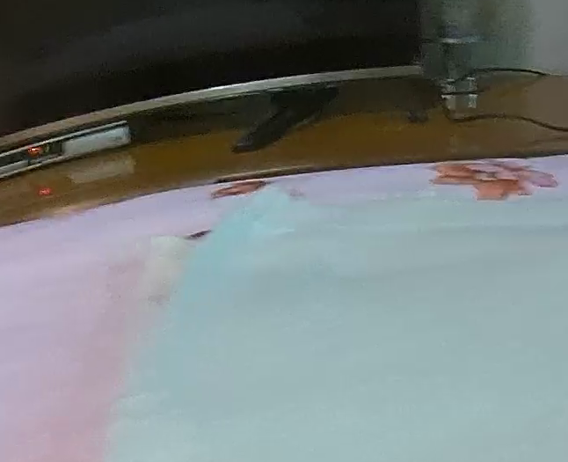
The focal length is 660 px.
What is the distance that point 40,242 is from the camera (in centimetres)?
37.6

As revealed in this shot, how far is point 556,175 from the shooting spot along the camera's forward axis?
1.156ft

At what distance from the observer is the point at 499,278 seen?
247mm

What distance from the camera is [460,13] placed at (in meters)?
0.900

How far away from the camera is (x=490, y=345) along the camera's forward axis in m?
0.207

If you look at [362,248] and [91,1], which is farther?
[91,1]

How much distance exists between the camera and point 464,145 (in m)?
0.692

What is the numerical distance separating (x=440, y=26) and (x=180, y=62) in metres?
0.365

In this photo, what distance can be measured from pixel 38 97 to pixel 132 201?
53.0 cm

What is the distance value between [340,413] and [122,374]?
86 millimetres

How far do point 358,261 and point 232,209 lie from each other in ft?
0.351

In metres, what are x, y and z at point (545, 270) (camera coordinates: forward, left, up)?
(0.248, -0.103, -0.014)

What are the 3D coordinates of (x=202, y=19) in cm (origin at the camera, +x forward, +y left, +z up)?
(79.9, 11.1, 26.6)

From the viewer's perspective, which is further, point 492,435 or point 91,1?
point 91,1

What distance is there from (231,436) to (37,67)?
2.549ft

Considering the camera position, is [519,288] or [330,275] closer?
[519,288]

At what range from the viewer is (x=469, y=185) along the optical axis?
347 millimetres

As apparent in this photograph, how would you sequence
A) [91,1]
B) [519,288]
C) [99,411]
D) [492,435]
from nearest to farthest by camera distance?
[492,435] → [99,411] → [519,288] → [91,1]

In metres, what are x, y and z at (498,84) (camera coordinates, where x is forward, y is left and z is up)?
(0.942, -0.305, 0.228)

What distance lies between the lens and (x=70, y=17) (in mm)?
805

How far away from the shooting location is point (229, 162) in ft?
2.448

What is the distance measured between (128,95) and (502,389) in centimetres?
74.8

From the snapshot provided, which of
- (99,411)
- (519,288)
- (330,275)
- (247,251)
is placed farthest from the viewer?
(247,251)
